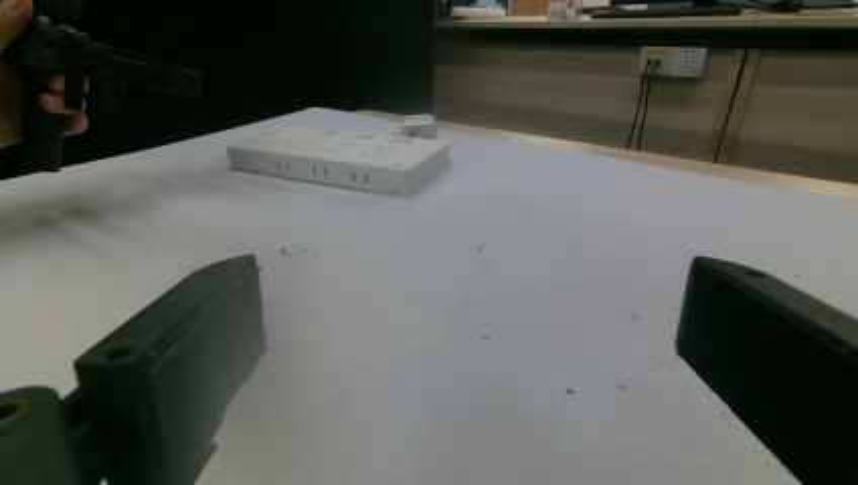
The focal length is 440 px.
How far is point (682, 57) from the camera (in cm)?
130.2
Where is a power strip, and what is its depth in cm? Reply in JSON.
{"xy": [338, 158], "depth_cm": 39.2}
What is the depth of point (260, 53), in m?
0.860
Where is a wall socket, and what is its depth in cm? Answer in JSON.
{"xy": [680, 61], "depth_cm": 130.7}
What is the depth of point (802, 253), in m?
0.270
